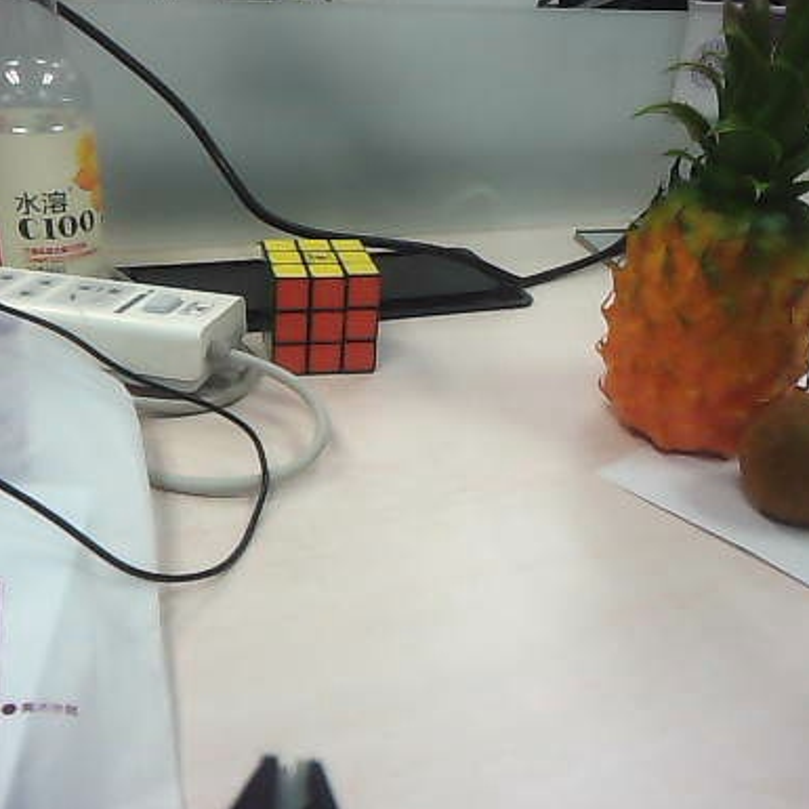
### Tell the distance of the fingers tips to the orange-yellow pineapple. (in cm) Use a full sentence. If something is missing from the image, reply "NOT_FOUND".
Measured at the fingertips, my distance to the orange-yellow pineapple is 37.2 cm.

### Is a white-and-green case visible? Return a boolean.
false

